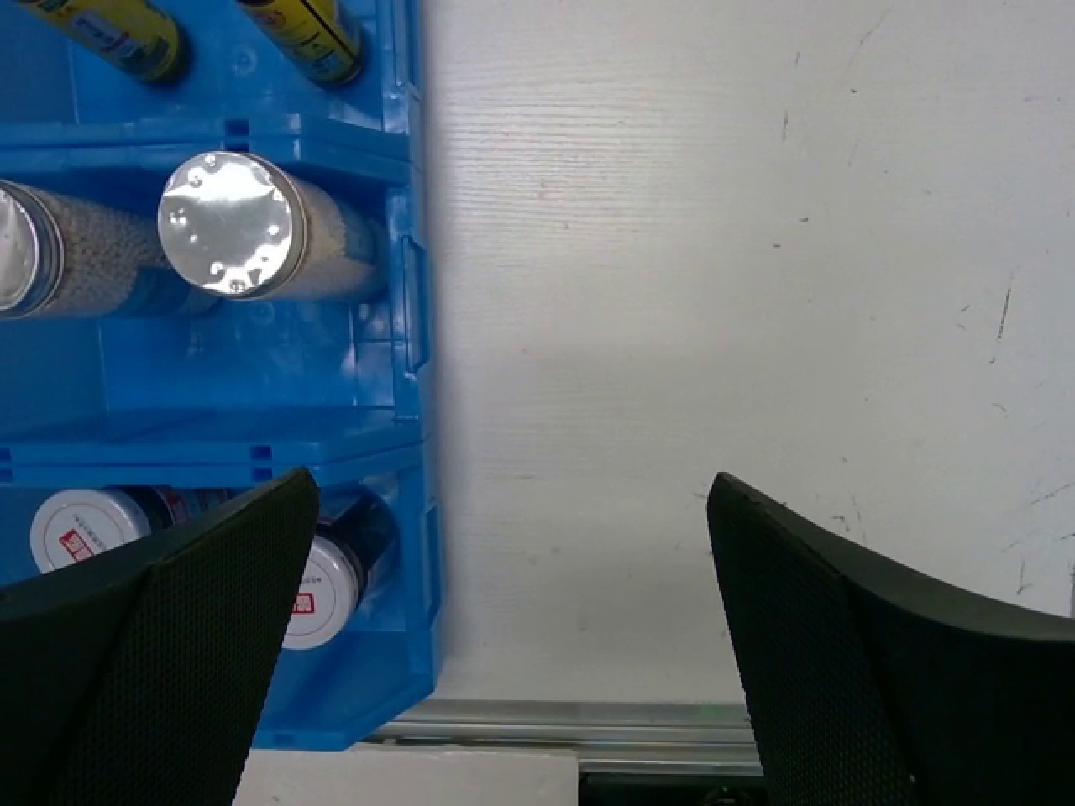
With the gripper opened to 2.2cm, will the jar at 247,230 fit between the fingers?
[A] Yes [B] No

B

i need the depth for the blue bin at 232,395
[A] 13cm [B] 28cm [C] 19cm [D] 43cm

D

